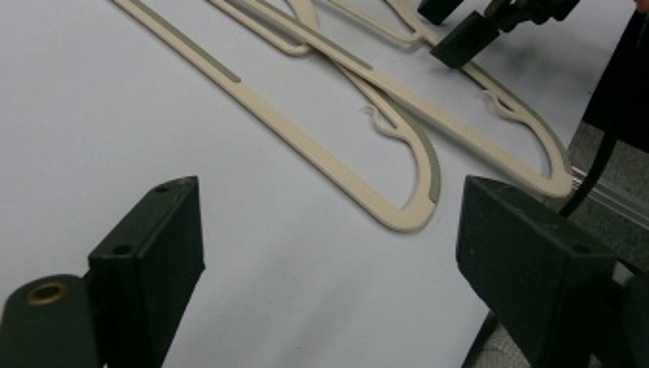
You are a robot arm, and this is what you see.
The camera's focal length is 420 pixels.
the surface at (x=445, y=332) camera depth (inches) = 7
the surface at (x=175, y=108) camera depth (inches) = 9
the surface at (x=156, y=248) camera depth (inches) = 3
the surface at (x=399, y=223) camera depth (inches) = 8
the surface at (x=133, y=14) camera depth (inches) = 11
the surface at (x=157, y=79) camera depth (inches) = 10
